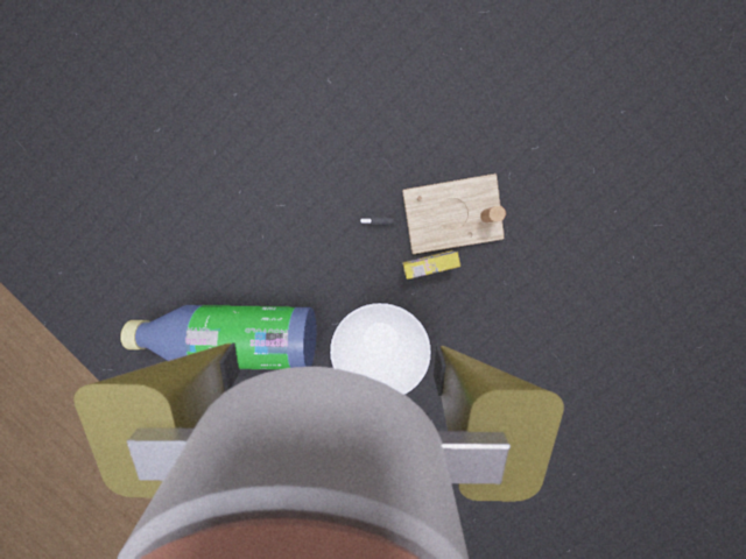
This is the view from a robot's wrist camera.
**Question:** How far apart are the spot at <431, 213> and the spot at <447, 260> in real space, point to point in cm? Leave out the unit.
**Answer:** 5

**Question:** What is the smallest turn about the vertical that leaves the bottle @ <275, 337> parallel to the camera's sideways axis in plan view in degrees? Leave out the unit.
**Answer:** 1

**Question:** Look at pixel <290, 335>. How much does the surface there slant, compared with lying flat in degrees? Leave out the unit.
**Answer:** 21

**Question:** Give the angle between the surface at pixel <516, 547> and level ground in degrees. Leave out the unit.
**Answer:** 0

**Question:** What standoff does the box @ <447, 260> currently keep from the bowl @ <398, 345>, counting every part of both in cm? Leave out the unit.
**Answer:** 3

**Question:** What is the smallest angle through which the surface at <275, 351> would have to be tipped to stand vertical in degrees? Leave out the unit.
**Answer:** 83

